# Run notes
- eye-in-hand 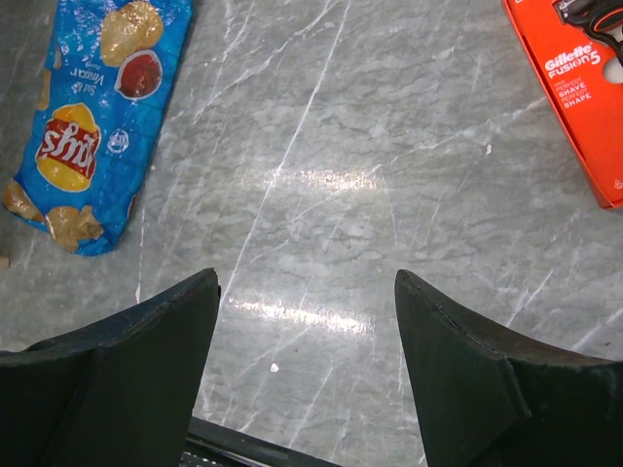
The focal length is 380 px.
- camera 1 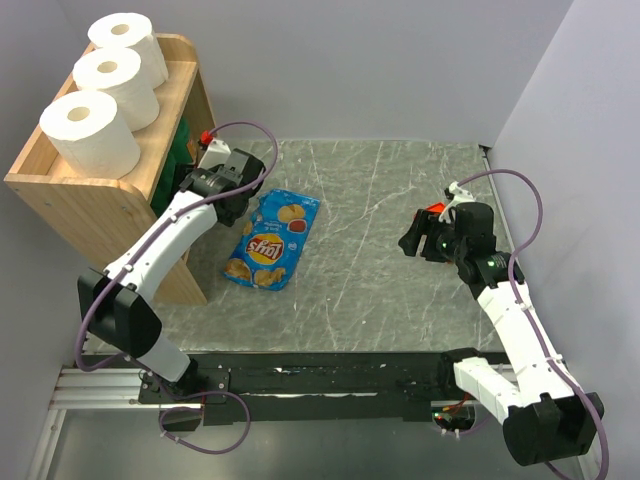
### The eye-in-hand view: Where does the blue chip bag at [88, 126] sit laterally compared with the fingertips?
left: 24.5 cm

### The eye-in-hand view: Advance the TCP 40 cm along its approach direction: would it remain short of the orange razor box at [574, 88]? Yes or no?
no

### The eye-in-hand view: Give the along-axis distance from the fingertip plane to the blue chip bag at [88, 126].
roughly 26.4 cm

